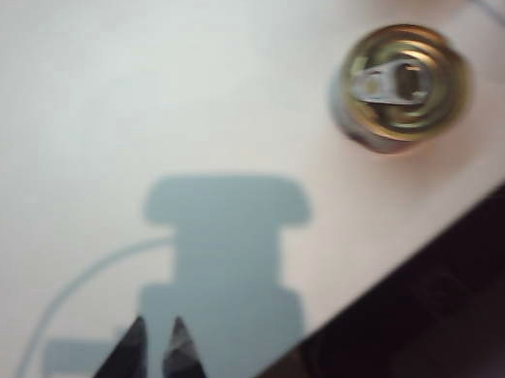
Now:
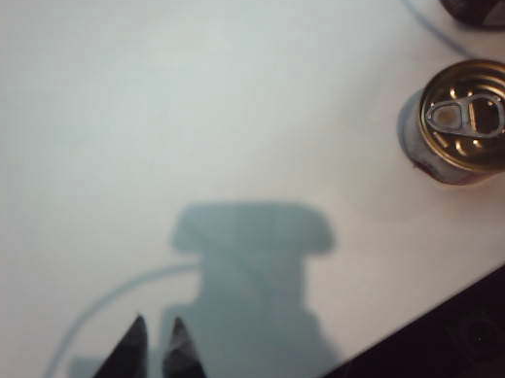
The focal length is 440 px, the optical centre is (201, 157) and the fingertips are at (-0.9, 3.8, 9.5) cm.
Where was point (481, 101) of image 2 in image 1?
[401, 67]
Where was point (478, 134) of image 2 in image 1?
[401, 101]
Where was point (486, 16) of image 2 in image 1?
out of view
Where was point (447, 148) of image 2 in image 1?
[373, 118]
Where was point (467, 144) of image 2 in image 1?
[393, 112]
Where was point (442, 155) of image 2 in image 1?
[369, 126]
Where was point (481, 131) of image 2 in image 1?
[403, 98]
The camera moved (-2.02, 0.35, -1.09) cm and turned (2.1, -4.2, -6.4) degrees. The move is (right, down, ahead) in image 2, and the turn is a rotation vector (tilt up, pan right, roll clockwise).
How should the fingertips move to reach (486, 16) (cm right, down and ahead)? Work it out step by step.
In image 1: out of view, so can't triangulate
Depth by eye ≈ 23.6 cm
Right of the camera ≈ 15.1 cm
Down from the camera ≈ -7.6 cm
From the fingertips = (right, down, depth) − fingertips = (15.1, -7.6, 23.6) − (-0.9, 3.8, 9.5) = (16.0, -11.4, 14.1) cm
Between the fingers? no
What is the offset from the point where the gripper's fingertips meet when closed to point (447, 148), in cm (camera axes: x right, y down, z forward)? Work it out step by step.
In image 1: (373, 118)
Lens distortion: small
Corrected for the turn = (373, 118) rotated by (-2.1, 4.2, 6.4) degrees = (413, 155)
Disparity in x = 413 − 447 = -34 px
Pixels from centre = 413 − 201 = 212 px
Depth = (focal length × move right − pixels from centre × move ahead) ÷ disparity = (440 × (-2.02) − 212 × (-1.09)) ÷ (-34) = (-888.8 − (-231.08)) ÷ (-34) = -657.72 ÷ (-34) = 19.3 cm
Right of the camera = (x − centre x) × depth ÷ focal length = (447 − 201) × 19.3 ÷ 440 = 10.8 cm
Down from the camera = (y − centre y) × depth ÷ focal length = (148 − 157) × 19.3 ÷ 440 = -0.4 cm
From the fingertips = (right, down, depth) − fingertips = (10.8, -0.4, 19.3) − (-0.9, 3.8, 9.5) = (11.7, -4.2, 9.8) cm
Between the fingers? no
